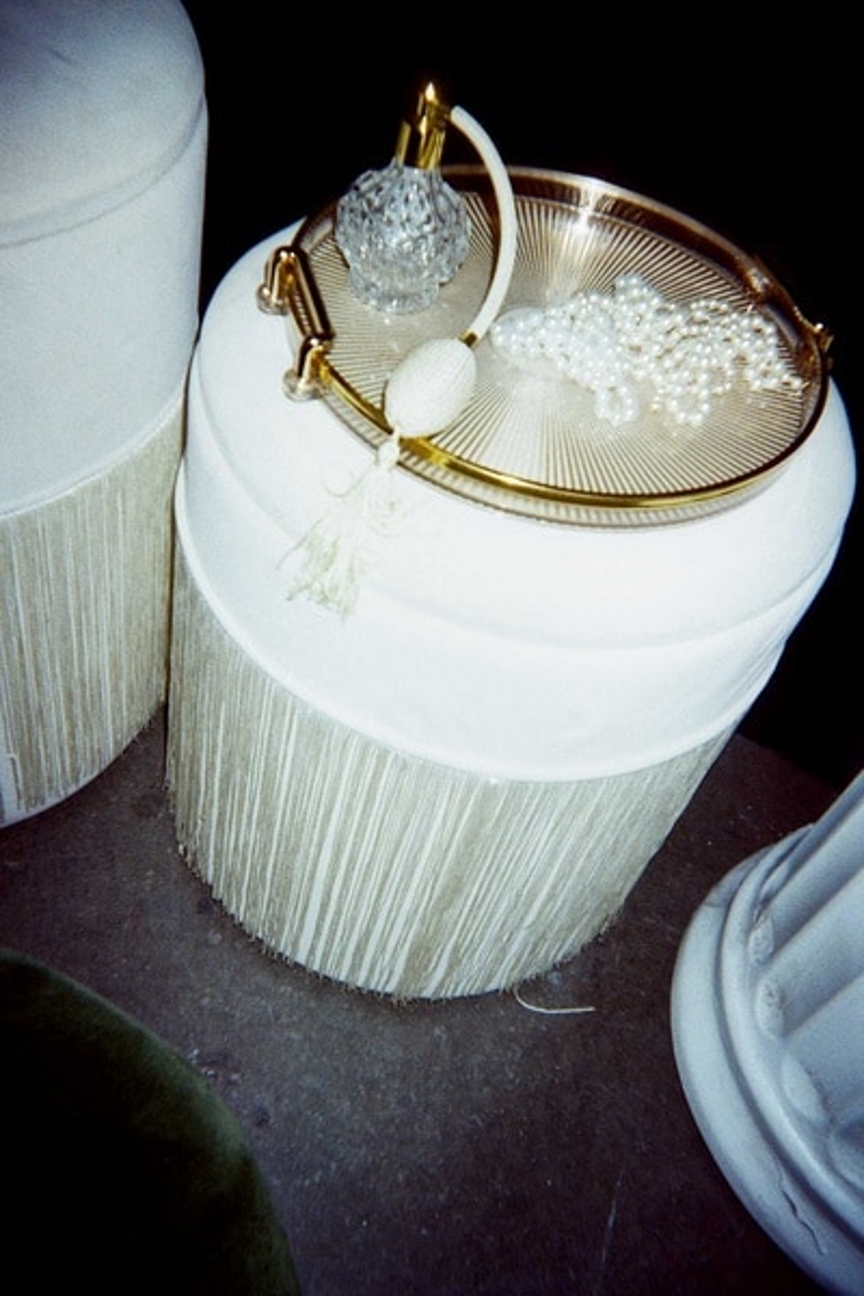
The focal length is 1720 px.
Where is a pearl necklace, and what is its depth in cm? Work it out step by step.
Position in the image: (646, 348)
Opposite edges: (491, 333), (802, 381)
Span in pixels = sqrt((802 - 491)^2 + (381 - 333)^2) = 315 px
Real span ≈ 15.8 cm
Distance = focal length * real span / span in pixels = 1720 * 15.8 / 315 = 86.3 cm
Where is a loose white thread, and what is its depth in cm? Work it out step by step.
Position in the image: (551, 1009)
Opposite edges: (517, 1001), (595, 1011)
Span in pixels = sqrt((595 - 517)^2 + (1011 - 1001)^2) = 79 px
Real span ≈ 4.8 cm
Distance = focal length * real span / span in pixels = 1720 * 4.8 / 79 = 104.5 cm
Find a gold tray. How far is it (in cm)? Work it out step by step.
Position in the image: (547, 409)
Opposite edges: (262, 301), (819, 409)
Span in pixels = sqrt((819 - 262)^2 + (409 - 301)^2) = 567 px
Real span ≈ 27.6 cm
Distance = focal length * real span / span in pixels = 1720 * 27.6 / 567 = 83.7 cm
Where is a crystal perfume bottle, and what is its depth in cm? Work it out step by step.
Position in the image: (405, 219)
Opposite edges: (385, 312), (433, 85)
Span in pixels = sqrt((433 - 385)^2 + (312 - 85)^2) = 232 px
Real span ≈ 11.1 cm
Distance = focal length * real span / span in pixels = 1720 * 11.1 / 232 = 82.3 cm
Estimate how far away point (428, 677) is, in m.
0.781
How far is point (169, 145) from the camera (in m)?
0.802
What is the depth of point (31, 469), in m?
0.844
